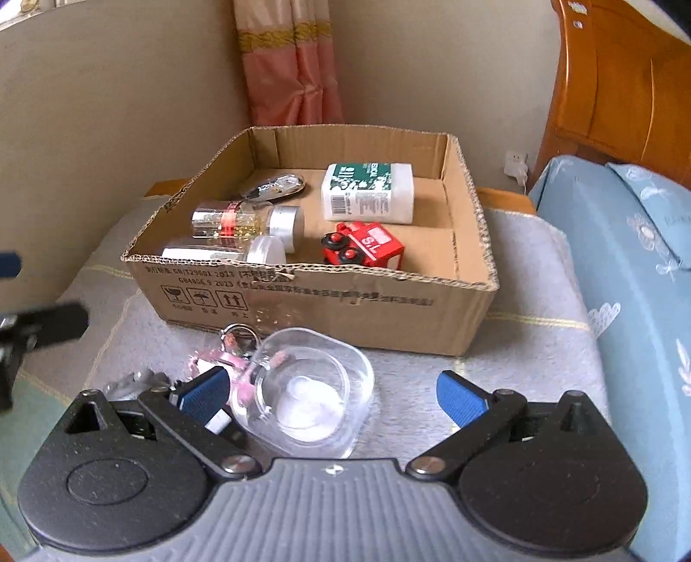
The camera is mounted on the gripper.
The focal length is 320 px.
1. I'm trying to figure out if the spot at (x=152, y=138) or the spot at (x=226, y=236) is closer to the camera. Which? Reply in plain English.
The spot at (x=226, y=236) is closer to the camera.
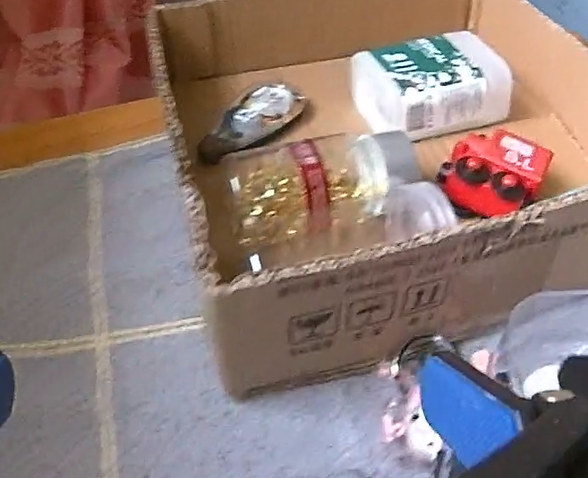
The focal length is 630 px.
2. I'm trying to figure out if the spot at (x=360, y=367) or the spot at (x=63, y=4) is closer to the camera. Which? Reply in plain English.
The spot at (x=360, y=367) is closer to the camera.
